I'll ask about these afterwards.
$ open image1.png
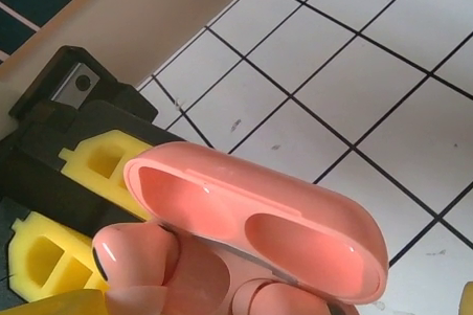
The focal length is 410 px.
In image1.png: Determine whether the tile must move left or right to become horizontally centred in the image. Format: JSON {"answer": "left"}
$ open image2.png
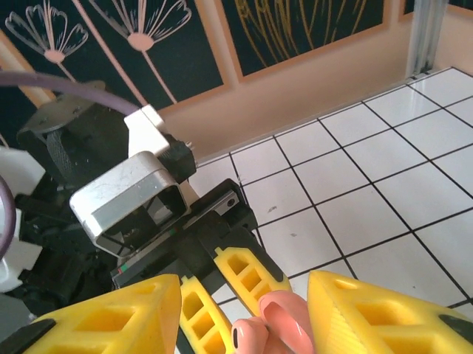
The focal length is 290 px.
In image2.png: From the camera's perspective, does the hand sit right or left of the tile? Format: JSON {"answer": "left"}
